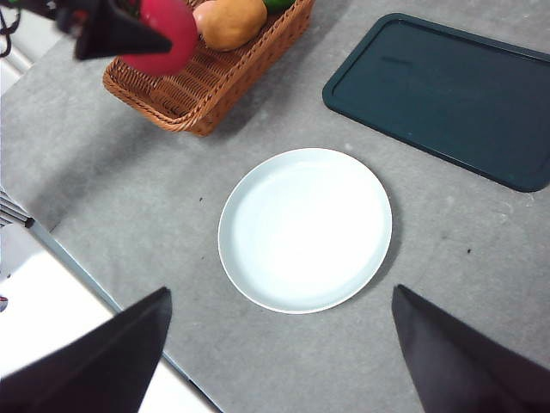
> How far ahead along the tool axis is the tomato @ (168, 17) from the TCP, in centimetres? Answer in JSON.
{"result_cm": 32.3}
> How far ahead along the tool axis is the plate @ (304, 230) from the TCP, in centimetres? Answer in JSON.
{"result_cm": 27.3}
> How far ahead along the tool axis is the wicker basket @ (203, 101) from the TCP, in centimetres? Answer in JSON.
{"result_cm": 35.9}
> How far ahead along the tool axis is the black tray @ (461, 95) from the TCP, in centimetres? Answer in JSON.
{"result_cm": 34.3}
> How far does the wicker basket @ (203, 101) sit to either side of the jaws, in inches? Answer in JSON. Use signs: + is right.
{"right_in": -3.6}
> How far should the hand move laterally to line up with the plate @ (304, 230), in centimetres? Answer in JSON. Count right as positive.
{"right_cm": 2.4}
